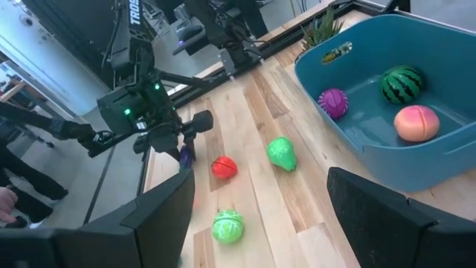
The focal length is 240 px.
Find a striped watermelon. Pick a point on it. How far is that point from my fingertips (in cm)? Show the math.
Where the fingertips would meet: pixel (262, 176), depth ≈ 10.9 cm
Striped watermelon: pixel (402, 80), depth ≈ 38.0 cm
Ahead = object depth - fingertip depth = 38.0 - 10.9 = 27.1 cm
Right of the fingertips ≈ 24.9 cm
Down from the fingertips ≈ -10.5 cm
Straight-line distance = √(ahead² + right² + down²) = √(27.1² + 24.9² + (-10.5)²) = 38.3 cm
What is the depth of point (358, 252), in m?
0.085
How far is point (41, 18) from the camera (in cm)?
300.3
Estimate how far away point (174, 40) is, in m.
1.135
